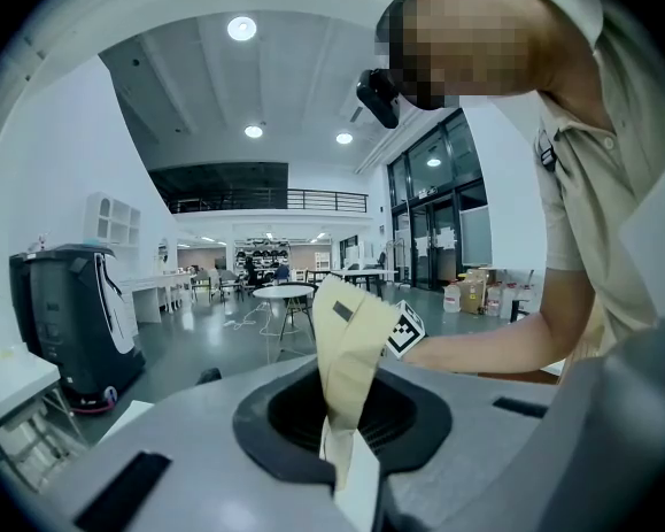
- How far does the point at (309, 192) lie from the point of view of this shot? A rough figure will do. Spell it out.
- six hundred thirty-five centimetres
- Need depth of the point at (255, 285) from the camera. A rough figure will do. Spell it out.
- five hundred eight centimetres
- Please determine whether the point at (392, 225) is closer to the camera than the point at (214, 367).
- no
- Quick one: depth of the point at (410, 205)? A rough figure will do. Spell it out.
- four hundred ninety-nine centimetres
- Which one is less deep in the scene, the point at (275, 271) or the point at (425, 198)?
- the point at (425, 198)
